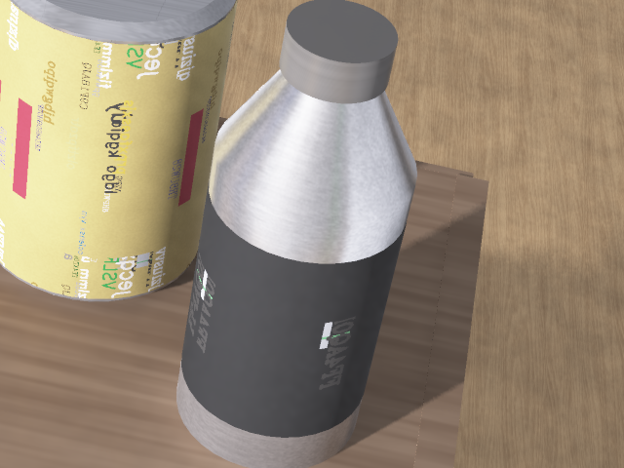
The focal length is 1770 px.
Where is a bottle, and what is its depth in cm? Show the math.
Pixel: (298, 247)
Opposite edges: (203, 218), (398, 250)
Apparent size = √((398 - 203)² + (250 - 218)²) = 198 px
Actual size ≈ 5.6 cm
Depth = focal length · actual size / apparent size = 1770 · 5.6 / 198 = 50.1 cm
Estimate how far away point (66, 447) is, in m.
0.530
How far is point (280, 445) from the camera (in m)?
0.528
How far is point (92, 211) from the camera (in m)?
0.550
